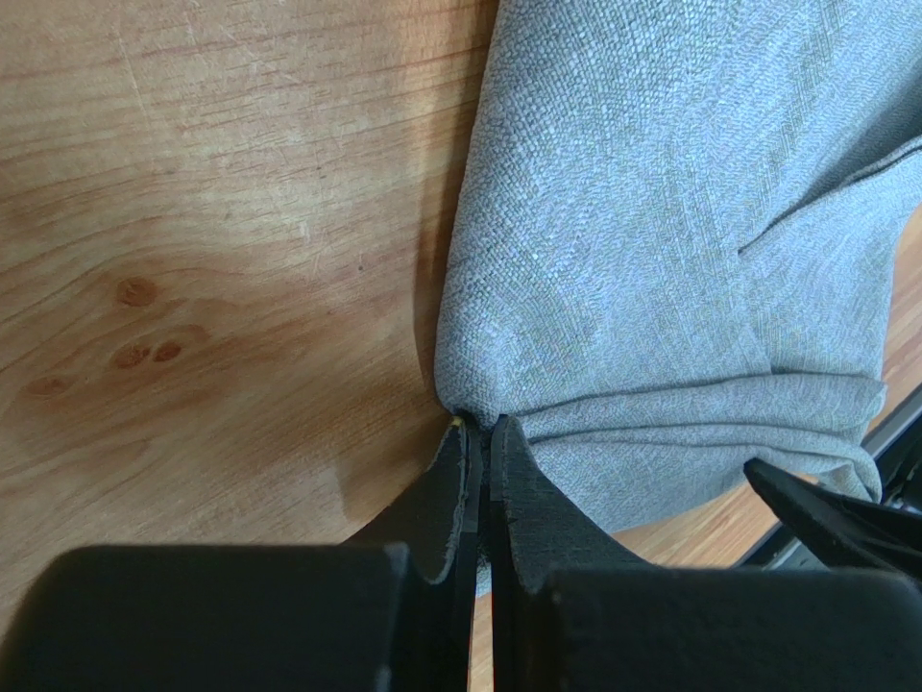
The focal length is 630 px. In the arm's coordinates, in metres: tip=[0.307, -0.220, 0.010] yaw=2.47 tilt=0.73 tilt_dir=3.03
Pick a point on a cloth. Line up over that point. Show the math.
Cloth: pixel (721, 137)
Spot straight below the gripper: (477, 424)
Offset right in the picture ≈ 0.077 m
Offset up in the picture ≈ 0.059 m
Picture right, in the arm's axes = (cos(yaw), sin(yaw)) = (cos(2.47), sin(2.47)) = (-0.783, 0.622)
Picture up, in the arm's axes = (-sin(yaw), cos(yaw)) = (-0.622, -0.783)
Move = offset right * picture right + offset up * picture up = 0.077 * (-0.783, 0.622) + 0.059 * (-0.622, -0.783) = (-0.097, 0.002) m
Goal = tip + move = (0.307, -0.220) + (-0.097, 0.002) = (0.210, -0.218) m
Length of the move = sqrt((-0.097)^2 + 0.002^2) = 0.097 m
Lined up to begin with (within 0.02 m)? 0.097 >= 0.02, so no
